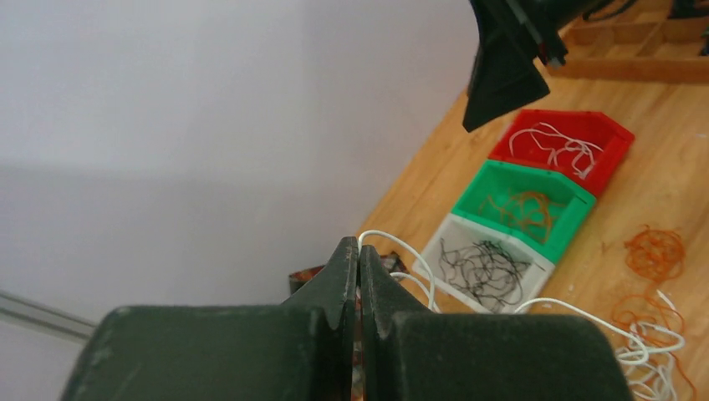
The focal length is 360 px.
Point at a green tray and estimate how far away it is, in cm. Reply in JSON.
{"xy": [503, 180], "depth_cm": 64.9}
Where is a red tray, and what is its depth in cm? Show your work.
Location: (587, 125)
Edges: (512, 123), (619, 162)
Apparent size = √((619 - 512)² + (162 - 123)²) = 114 px
Actual size ≈ 18.2 cm
Distance = focal length × actual size / apparent size = 360 × 18.2 / 114 = 57.5 cm
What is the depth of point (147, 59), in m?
0.594
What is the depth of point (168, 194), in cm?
66.5
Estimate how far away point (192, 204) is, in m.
0.690
